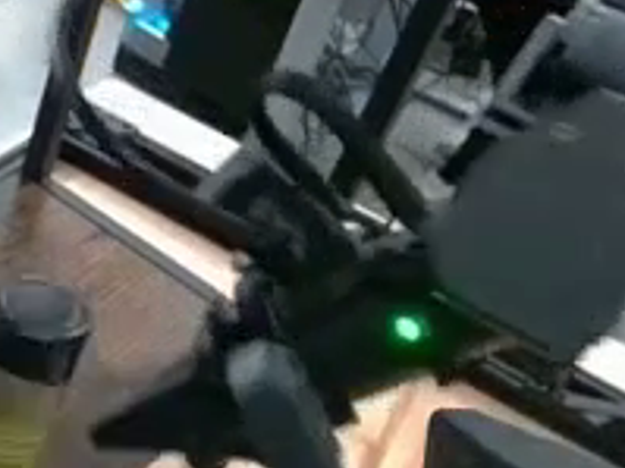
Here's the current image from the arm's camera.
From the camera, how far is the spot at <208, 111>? 2768 millimetres
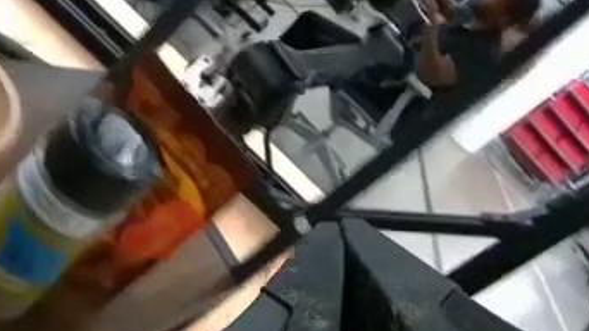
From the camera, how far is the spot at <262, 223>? 716 millimetres
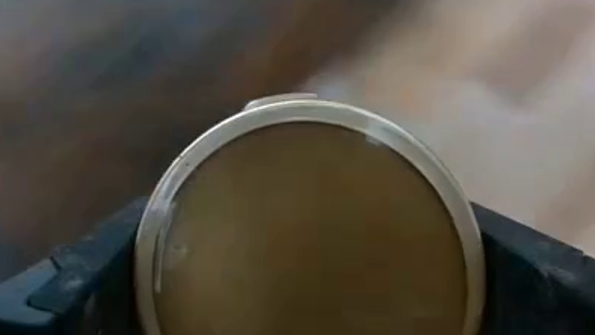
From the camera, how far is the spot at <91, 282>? 70 millimetres
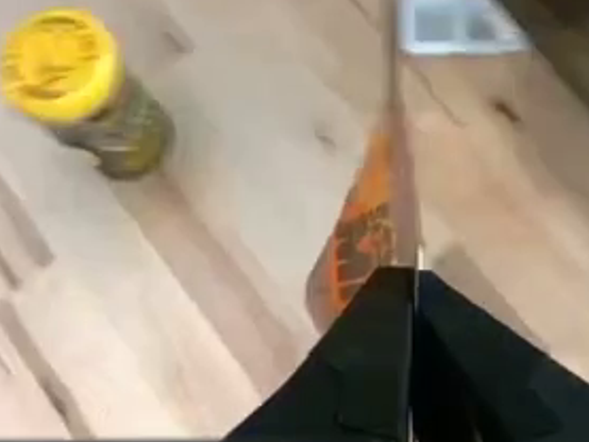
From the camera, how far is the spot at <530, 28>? 276 millimetres
